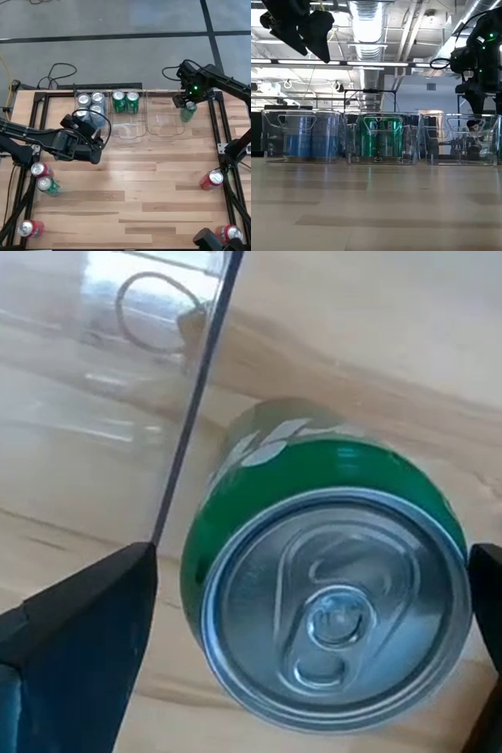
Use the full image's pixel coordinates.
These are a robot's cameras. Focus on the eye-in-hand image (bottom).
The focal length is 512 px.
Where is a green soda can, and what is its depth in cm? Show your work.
Pixel: (327, 585)
Edge pixels: (191, 523), (468, 631)
Apparent size = √((468 − 191)² + (631 − 523)²) = 297 px
Actual size ≈ 6.3 cm
Depth = focal length × actual size / apparent size = 512 × 6.3 / 297 = 10.9 cm
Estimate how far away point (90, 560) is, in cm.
22.3
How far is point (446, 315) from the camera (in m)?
0.203
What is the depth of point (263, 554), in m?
0.103
